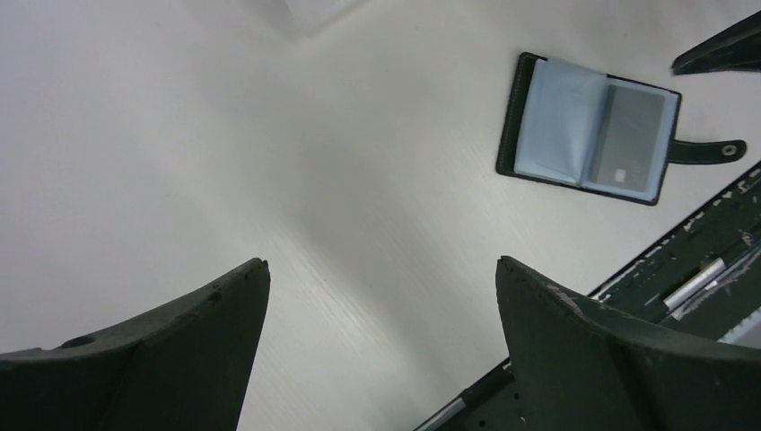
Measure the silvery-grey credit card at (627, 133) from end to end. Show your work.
Real span ≈ 8.6 cm
Endpoints: (617, 187), (637, 90)
Apparent span = sqrt((637 - 617)^2 + (187 - 90)^2) = 99 px
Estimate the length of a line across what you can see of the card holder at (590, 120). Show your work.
Real span ≈ 10.2 cm
Endpoints: (611, 197), (637, 81)
Apparent span = sqrt((637 - 611)^2 + (197 - 81)^2) = 119 px
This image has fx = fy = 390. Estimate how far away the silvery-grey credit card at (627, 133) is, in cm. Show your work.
Distance from the camera = focal length * real span / apparent span = 390 * 8.6 / 99 = 33.9 cm
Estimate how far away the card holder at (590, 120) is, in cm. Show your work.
Distance from the camera = focal length * real span / apparent span = 390 * 10.2 / 119 = 33.4 cm
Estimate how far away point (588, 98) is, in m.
0.334
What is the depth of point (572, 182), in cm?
34.0
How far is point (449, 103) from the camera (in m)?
0.324
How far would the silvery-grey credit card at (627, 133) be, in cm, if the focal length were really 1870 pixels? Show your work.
Distance from the camera = focal length * real span / apparent span = 1870 * 8.6 / 99 = 162.4 cm
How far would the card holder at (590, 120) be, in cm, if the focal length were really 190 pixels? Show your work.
Distance from the camera = focal length * real span / apparent span = 190 * 10.2 / 119 = 16.3 cm
